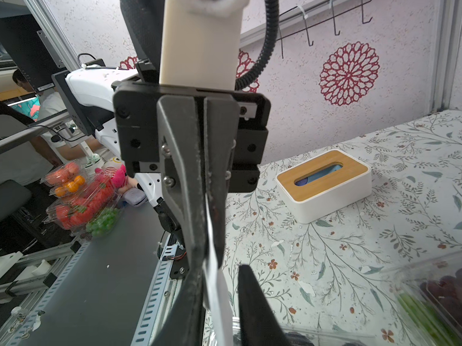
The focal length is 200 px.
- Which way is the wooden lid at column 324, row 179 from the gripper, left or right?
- right
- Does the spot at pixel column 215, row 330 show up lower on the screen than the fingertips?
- yes
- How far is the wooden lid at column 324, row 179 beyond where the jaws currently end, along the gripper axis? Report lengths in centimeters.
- 33 cm
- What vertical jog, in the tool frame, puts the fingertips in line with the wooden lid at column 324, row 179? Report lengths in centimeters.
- down 14 cm
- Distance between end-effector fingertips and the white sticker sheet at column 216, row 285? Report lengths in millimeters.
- 19 mm
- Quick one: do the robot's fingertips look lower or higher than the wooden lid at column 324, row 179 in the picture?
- lower
